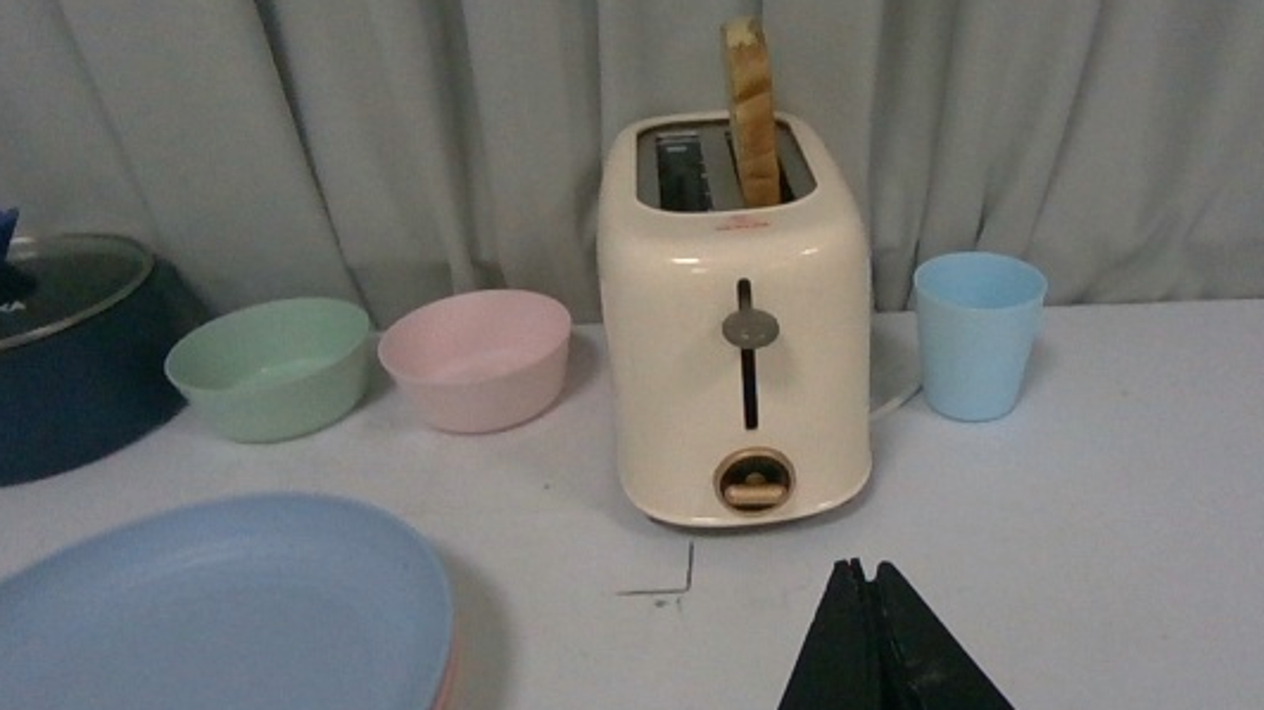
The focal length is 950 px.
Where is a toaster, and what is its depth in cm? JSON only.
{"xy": [735, 307], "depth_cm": 41.1}
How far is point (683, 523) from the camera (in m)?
0.47
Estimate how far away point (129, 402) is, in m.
0.56
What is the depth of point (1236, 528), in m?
0.48
